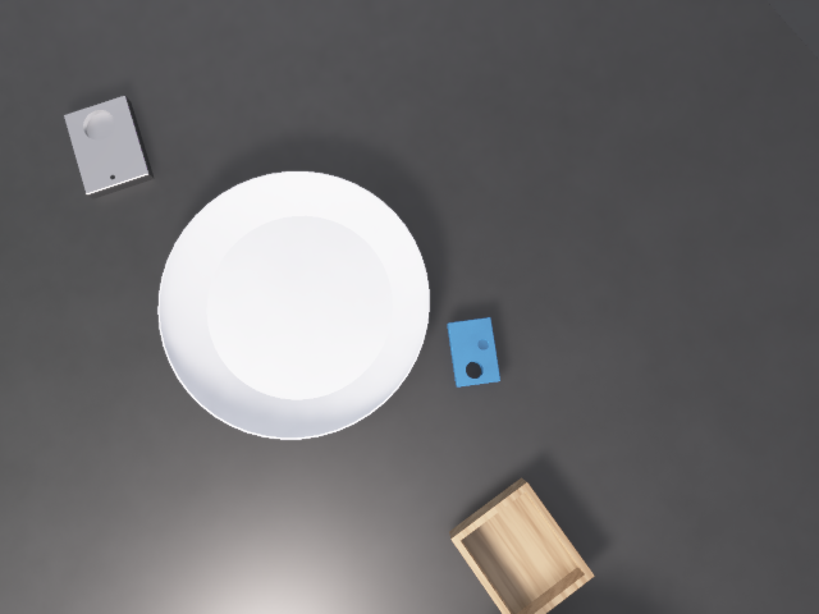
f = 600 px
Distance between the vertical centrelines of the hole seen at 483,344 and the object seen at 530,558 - 191 mm
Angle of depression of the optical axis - 82 deg
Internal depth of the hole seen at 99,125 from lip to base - 6 mm
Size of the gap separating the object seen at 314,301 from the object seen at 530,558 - 130 mm
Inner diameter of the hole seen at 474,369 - 17 mm
